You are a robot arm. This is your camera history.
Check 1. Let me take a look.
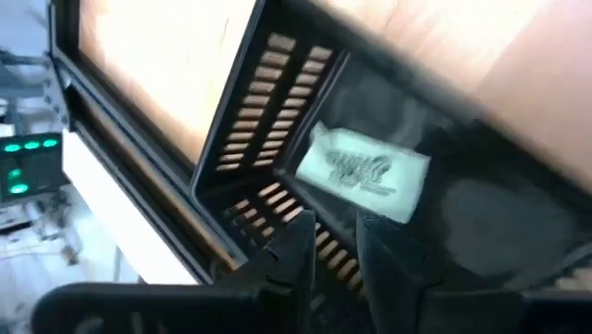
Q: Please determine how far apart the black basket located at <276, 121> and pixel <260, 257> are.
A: ~99 millimetres
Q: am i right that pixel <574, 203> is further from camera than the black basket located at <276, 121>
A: no
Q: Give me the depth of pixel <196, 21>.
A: ~204 millimetres
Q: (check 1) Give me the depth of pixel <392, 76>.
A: ~135 millimetres
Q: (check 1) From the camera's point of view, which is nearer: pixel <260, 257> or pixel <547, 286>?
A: pixel <260, 257>
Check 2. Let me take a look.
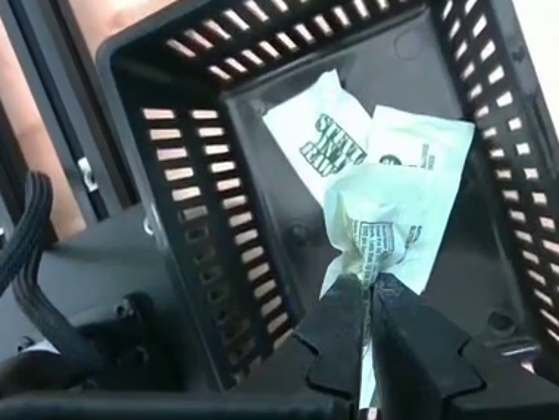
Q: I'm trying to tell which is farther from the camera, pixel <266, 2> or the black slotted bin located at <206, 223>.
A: the black slotted bin located at <206, 223>
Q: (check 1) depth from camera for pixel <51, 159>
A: ~2785 millimetres
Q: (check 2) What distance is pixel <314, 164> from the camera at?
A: ~179 millimetres
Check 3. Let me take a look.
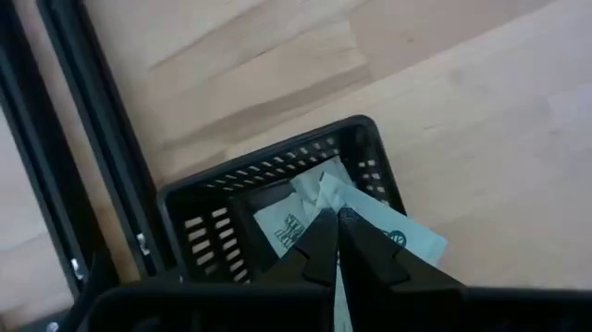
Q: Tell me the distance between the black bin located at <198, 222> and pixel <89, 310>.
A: ~103 millimetres
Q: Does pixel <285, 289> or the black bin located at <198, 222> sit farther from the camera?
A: the black bin located at <198, 222>
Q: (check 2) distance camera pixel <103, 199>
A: ~199 millimetres
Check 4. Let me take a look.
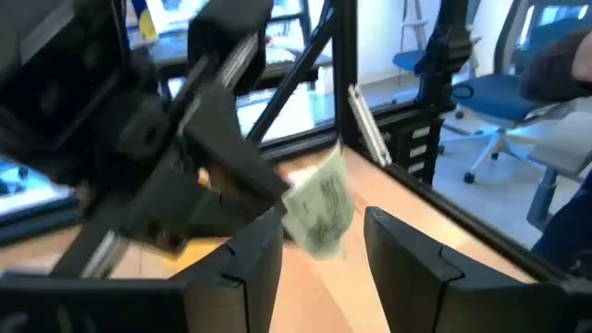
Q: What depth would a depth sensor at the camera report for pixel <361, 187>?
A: ~469 millimetres
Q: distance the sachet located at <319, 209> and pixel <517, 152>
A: ~2586 millimetres
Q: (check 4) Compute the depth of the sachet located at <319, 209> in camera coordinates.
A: ~119 millimetres
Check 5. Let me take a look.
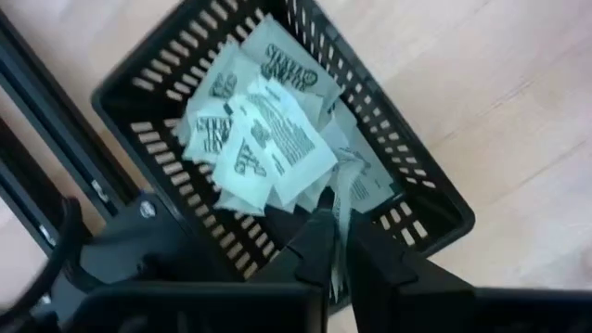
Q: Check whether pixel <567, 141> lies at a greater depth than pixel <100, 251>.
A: no
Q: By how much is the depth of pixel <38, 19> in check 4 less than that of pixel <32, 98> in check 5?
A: 111 millimetres
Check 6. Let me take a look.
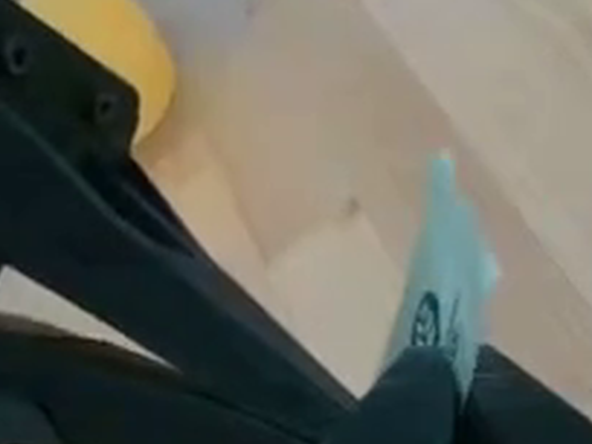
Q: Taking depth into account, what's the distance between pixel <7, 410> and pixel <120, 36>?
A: ~340 millimetres
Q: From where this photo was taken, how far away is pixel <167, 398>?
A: ~122 millimetres
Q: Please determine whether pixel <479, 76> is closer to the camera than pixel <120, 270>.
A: no
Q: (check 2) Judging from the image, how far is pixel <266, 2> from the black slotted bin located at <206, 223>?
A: ~74 millimetres
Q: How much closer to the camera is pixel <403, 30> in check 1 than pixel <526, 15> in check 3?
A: 37 millimetres
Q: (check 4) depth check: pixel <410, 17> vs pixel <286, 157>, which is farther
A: pixel <410, 17>
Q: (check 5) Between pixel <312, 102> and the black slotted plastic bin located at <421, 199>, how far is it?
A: ~77 millimetres
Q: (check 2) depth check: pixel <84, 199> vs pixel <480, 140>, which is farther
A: pixel <84, 199>
